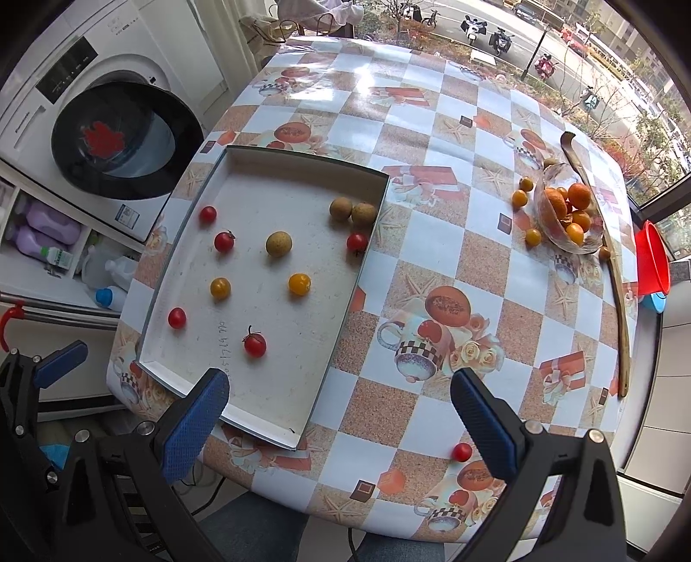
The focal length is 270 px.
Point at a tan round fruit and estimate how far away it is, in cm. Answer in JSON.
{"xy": [279, 242], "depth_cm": 25.6}
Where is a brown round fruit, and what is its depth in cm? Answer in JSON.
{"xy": [363, 215], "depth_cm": 25.9}
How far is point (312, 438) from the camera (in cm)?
24.6
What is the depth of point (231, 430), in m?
0.248
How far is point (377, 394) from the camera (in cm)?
25.3
